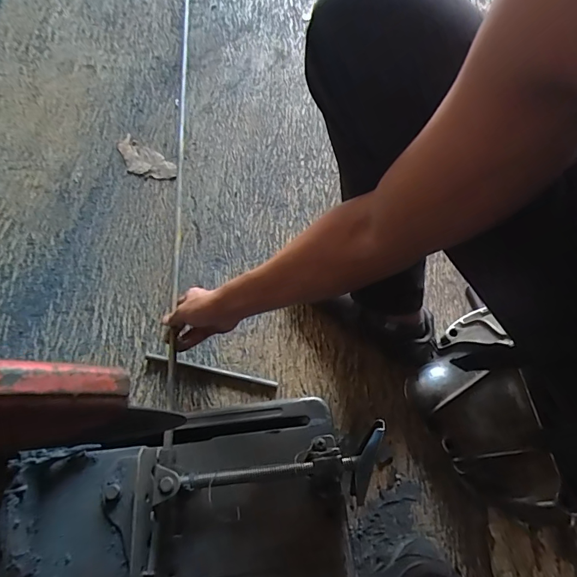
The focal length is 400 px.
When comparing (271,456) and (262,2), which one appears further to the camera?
(262,2)

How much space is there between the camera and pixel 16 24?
1048mm

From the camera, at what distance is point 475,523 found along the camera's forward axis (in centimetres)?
57.0

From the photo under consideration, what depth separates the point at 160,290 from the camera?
71.8cm

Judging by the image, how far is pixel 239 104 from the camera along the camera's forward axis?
0.89 m

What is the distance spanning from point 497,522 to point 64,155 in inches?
40.05

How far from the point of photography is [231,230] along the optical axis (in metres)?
0.76

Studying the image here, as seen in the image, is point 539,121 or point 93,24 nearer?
point 539,121

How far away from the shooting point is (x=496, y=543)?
1.827ft

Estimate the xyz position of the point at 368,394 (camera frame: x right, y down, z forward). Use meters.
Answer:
(0.127, 0.168, 0.644)

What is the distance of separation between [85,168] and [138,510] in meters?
0.66

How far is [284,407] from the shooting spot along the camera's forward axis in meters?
0.57

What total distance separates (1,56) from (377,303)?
3.641 feet

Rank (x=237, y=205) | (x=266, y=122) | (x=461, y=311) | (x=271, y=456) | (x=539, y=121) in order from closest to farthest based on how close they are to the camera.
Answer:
(x=539, y=121), (x=271, y=456), (x=461, y=311), (x=237, y=205), (x=266, y=122)

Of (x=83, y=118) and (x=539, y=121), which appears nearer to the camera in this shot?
(x=539, y=121)

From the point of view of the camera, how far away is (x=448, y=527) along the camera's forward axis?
1.870 ft

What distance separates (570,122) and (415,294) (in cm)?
33.6

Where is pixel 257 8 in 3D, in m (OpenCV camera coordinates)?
(-0.077, -0.702, 1.014)

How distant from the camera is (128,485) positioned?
518mm

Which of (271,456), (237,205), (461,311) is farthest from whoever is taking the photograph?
(237,205)

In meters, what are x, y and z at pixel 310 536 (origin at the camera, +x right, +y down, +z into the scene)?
(0.027, 0.313, 0.509)

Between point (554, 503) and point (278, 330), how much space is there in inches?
16.81

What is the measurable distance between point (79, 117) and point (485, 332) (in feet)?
3.03
